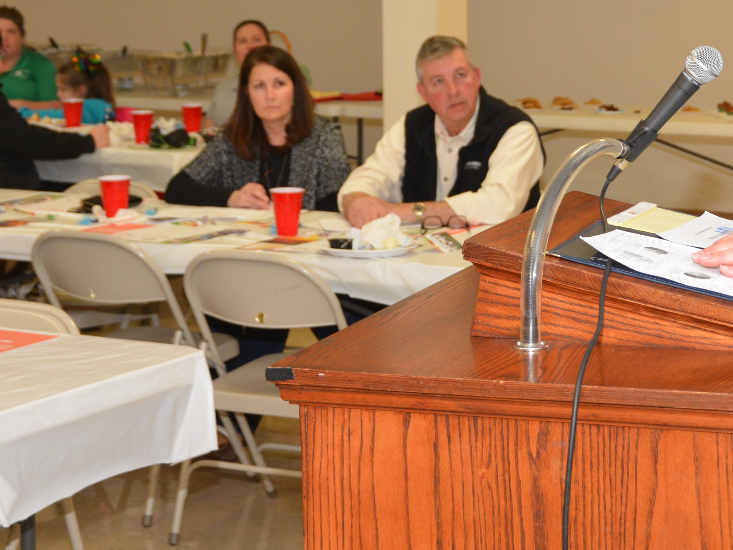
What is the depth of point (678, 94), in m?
1.598
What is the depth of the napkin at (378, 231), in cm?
380.5
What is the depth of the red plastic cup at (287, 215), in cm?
407.8
